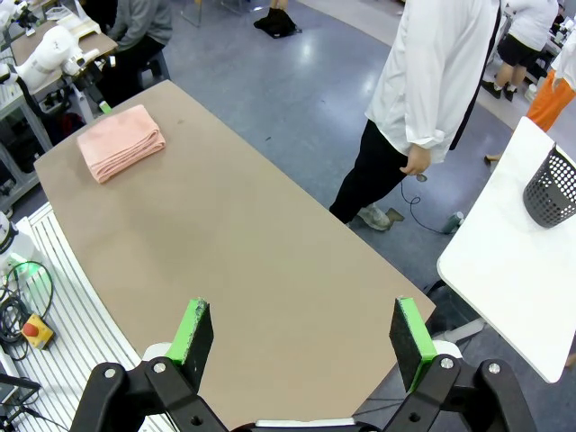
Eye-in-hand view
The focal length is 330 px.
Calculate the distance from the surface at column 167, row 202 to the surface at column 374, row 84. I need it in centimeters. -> 244.7 centimeters
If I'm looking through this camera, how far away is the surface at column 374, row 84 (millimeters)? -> 2677 millimeters
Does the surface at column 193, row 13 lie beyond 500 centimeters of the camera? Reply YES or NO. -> NO
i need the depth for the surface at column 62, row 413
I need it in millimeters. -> 626 millimeters
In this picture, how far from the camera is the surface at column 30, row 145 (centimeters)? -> 167.5 centimeters
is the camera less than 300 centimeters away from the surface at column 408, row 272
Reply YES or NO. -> YES
